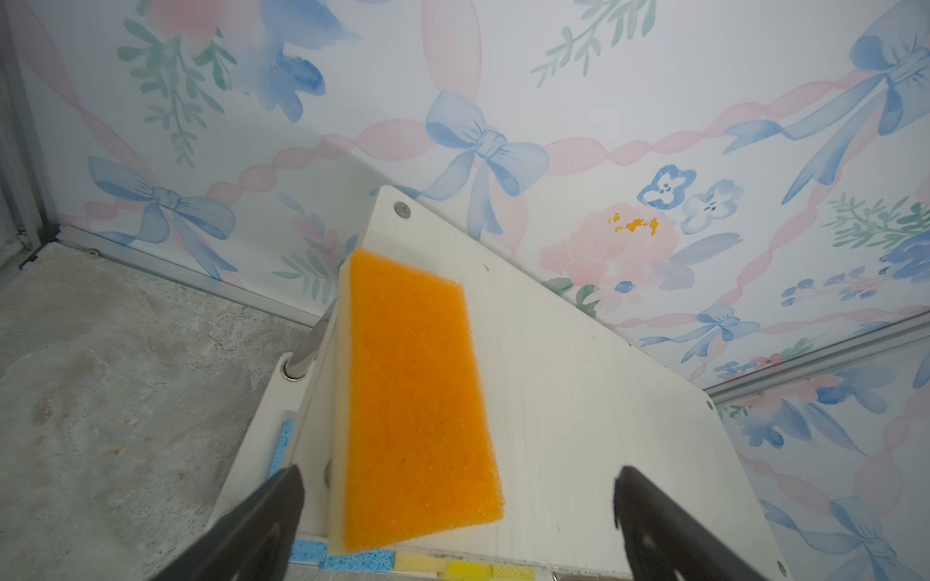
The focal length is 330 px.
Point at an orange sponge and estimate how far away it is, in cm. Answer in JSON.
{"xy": [417, 403], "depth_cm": 14.1}
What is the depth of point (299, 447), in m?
0.124
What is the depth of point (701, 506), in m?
0.289
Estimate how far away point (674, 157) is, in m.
0.365
